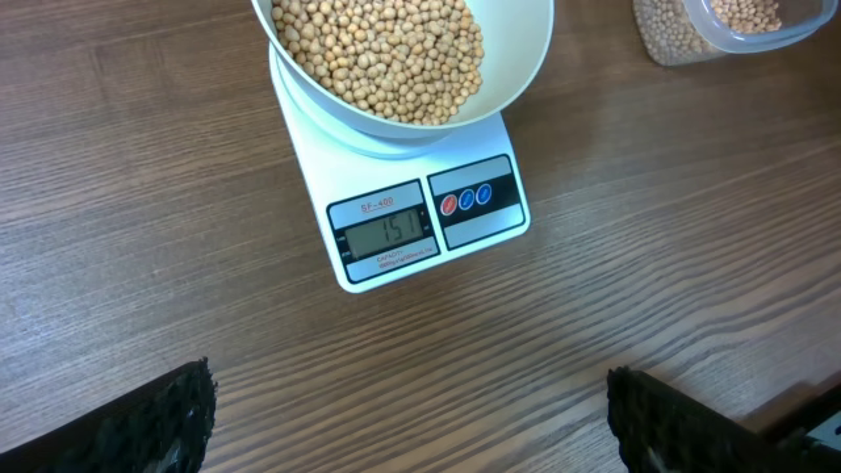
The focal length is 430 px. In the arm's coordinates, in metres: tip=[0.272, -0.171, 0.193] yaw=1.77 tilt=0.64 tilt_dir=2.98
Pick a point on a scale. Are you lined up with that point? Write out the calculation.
Scale: pixel (418, 199)
Where the gripper would land, going straight down: (343, 325)
Offset right in the picture ≈ 0.047 m
Offset up in the picture ≈ 0.087 m
Picture right, in the arm's axes = (cos(yaw), sin(yaw)) = (cos(1.77), sin(1.77)) = (-0.198, 0.980)
Picture up, in the arm's axes = (-sin(yaw), cos(yaw)) = (-0.980, -0.198)
Move = offset right * picture right + offset up * picture up = 0.047 * (-0.198, 0.980) + 0.087 * (-0.980, -0.198) = (-0.095, 0.029) m
Target = tip + move = (0.272, -0.171) + (-0.095, 0.029) = (0.177, -0.142) m
Length of the move = sqrt((-0.095)^2 + 0.029^2) = 0.099 m
Lined up (within 0.02 m)? 0.099 >= 0.02, so no
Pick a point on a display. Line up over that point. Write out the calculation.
Display: pixel (392, 230)
Where the gripper would land, going straight down: (343, 325)
Offset right in the picture ≈ 0.029 m
Offset up in the picture ≈ 0.064 m
Picture right, in the arm's axes = (cos(yaw), sin(yaw)) = (cos(1.77), sin(1.77)) = (-0.198, 0.980)
Picture up, in the arm's axes = (-sin(yaw), cos(yaw)) = (-0.980, -0.198)
Move = offset right * picture right + offset up * picture up = 0.029 * (-0.198, 0.980) + 0.064 * (-0.980, -0.198) = (-0.068, 0.016) m
Target = tip + move = (0.272, -0.171) + (-0.068, 0.016) = (0.204, -0.155) m
Length of the move = sqrt((-0.068)^2 + 0.016^2) = 0.070 m
Lined up to begin with (within 0.02 m)? 0.070 >= 0.02, so no
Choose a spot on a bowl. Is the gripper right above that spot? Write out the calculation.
Bowl: pixel (515, 21)
Where the gripper would land, going straight down: (343, 325)
Offset right in the picture ≈ 0.094 m
Offset up in the picture ≈ 0.194 m
Picture right, in the arm's axes = (cos(yaw), sin(yaw)) = (cos(1.77), sin(1.77)) = (-0.198, 0.980)
Picture up, in the arm's axes = (-sin(yaw), cos(yaw)) = (-0.980, -0.198)
Move = offset right * picture right + offset up * picture up = 0.094 * (-0.198, 0.980) + 0.194 * (-0.980, -0.198) = (-0.209, 0.054) m
Target = tip + move = (0.272, -0.171) + (-0.209, 0.054) = (0.063, -0.117) m
Length of the move = sqrt((-0.209)^2 + 0.054^2) = 0.216 m
Lined up (within 0.02 m)? 0.216 >= 0.02, so no
